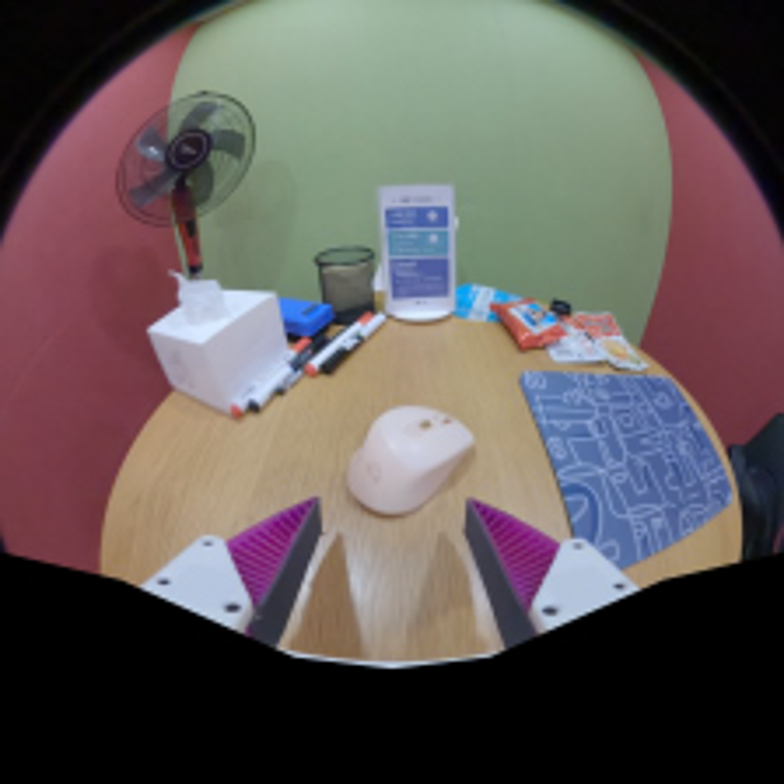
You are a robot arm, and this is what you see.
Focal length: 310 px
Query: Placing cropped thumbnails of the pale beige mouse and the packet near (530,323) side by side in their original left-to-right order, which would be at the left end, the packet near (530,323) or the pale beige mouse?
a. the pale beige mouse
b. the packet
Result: a
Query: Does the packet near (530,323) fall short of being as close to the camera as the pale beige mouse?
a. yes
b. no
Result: a
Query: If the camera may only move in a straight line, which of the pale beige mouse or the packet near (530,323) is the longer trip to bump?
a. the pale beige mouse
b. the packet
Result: b
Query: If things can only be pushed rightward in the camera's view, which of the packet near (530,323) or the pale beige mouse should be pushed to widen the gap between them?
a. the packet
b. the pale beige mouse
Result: a
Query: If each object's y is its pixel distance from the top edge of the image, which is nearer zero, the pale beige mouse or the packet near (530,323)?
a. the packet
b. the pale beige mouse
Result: a
